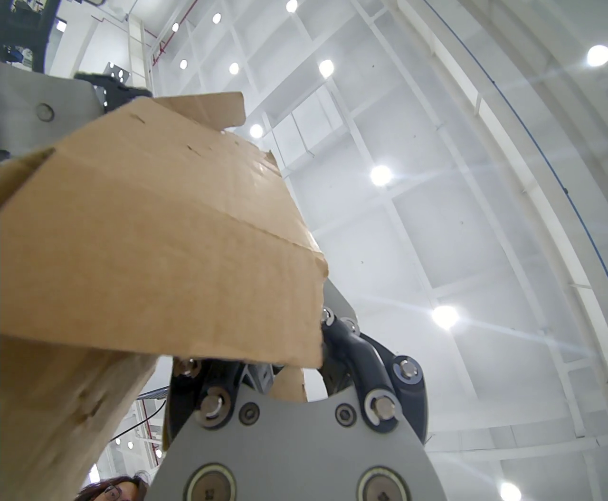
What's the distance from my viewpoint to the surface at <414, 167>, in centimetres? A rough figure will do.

375 centimetres

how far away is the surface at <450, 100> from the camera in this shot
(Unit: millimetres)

3484 millimetres

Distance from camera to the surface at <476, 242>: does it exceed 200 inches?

no

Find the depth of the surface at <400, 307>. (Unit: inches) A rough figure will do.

152 inches

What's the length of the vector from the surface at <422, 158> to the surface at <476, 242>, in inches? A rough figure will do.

62 inches

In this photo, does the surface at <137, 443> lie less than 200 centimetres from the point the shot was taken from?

no

